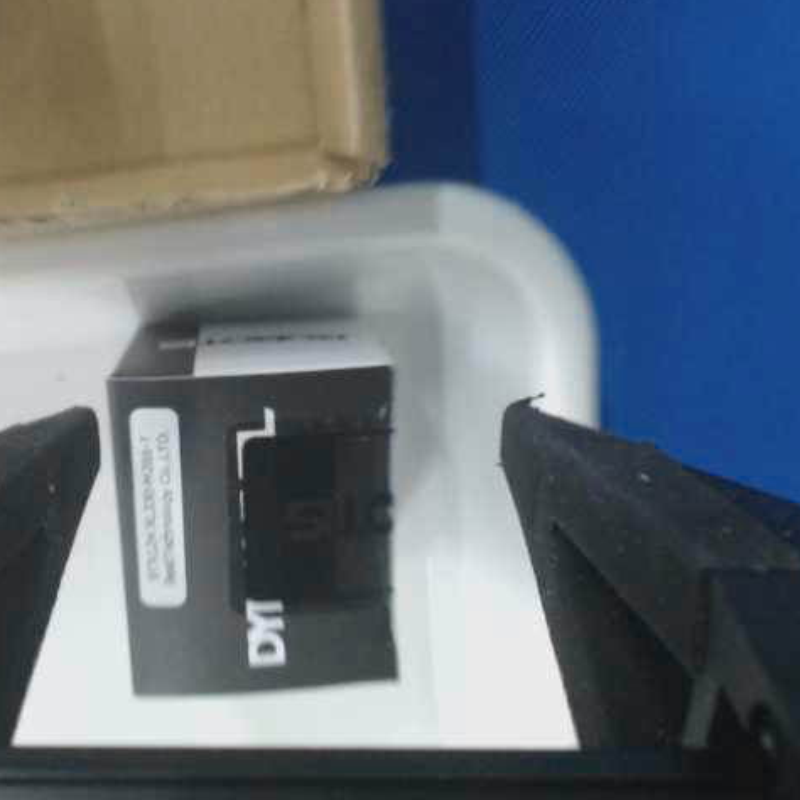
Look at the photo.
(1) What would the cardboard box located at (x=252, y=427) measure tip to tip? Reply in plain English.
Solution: About 67 millimetres, I think.
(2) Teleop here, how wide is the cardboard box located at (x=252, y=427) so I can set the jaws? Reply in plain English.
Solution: About 45 millimetres.
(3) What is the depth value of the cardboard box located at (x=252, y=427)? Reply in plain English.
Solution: Maybe 177 millimetres.
